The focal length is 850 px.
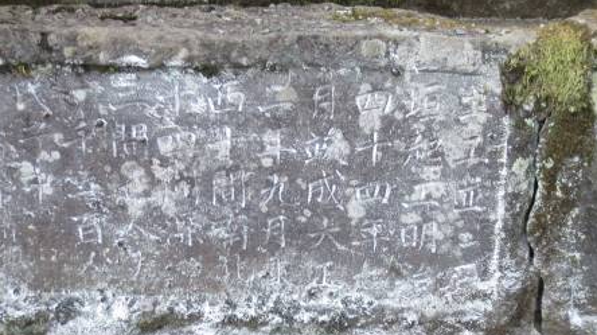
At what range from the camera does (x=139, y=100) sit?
2391 mm

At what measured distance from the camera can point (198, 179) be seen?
2462mm

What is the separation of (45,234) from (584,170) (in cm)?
156

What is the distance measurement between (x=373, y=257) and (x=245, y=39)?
73 centimetres

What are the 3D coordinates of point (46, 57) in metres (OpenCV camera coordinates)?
(-0.67, -0.30, 2.36)

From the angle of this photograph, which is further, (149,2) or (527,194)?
(149,2)

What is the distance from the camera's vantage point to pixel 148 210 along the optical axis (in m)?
2.51

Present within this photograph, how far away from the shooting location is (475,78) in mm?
2273

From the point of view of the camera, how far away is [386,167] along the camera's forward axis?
7.84ft

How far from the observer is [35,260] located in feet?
8.53

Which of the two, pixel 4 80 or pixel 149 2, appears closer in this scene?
pixel 4 80

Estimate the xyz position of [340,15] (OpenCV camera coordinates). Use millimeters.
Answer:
(123, -437, 2433)

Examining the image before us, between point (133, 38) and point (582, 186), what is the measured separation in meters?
1.30

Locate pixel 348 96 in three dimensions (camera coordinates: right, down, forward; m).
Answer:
(0.14, -0.20, 2.32)

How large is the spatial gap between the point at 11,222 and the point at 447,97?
1.30m

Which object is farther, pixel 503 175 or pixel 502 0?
pixel 502 0

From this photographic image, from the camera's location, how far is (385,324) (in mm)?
2561

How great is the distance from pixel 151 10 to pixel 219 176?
1.82 feet

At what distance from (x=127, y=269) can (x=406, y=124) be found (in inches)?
36.9

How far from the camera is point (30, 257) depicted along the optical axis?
2598 mm

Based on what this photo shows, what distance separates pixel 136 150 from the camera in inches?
96.2
